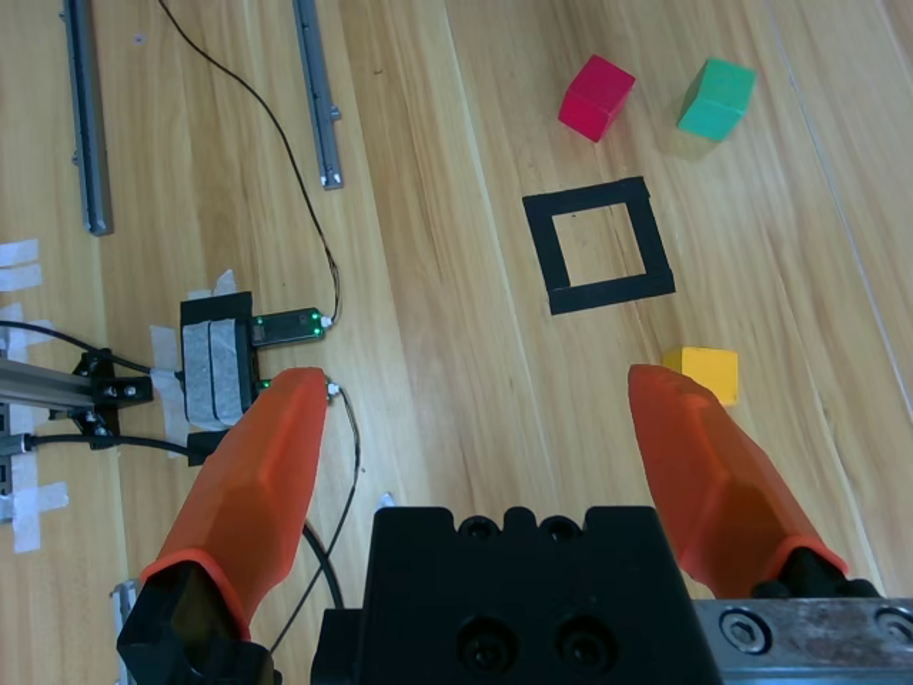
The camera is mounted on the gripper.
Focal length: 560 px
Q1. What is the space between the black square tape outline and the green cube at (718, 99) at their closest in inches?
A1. 2

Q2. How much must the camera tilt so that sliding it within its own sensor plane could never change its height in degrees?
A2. 12

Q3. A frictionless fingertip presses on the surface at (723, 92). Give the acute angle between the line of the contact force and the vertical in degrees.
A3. 1

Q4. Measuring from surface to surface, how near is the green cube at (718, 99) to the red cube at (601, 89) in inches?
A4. 2

